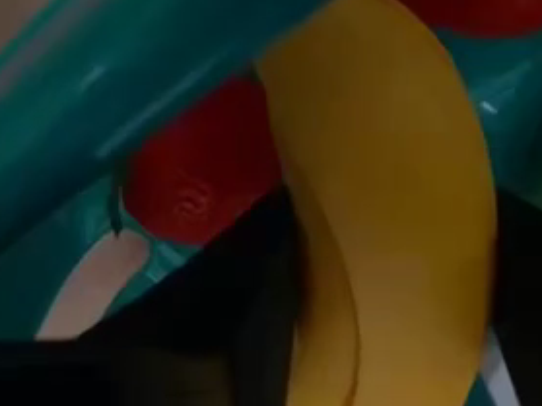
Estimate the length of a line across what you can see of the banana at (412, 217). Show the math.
Physical span ≈ 2.6 cm
Opposite edges: (302, 225), (494, 212)
Span in pixels = sqrt((494 - 302)^2 + (225 - 212)^2) = 192 px
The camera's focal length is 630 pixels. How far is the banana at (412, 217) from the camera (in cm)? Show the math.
Distance = focal length * physical span / span in pixels = 630 * 2.6 / 192 = 8.5 cm
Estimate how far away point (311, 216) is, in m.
0.08
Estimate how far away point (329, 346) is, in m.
0.09
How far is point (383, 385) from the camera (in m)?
0.09
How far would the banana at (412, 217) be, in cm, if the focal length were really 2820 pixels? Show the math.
Distance = focal length * physical span / span in pixels = 2820 * 2.6 / 192 = 38.2 cm
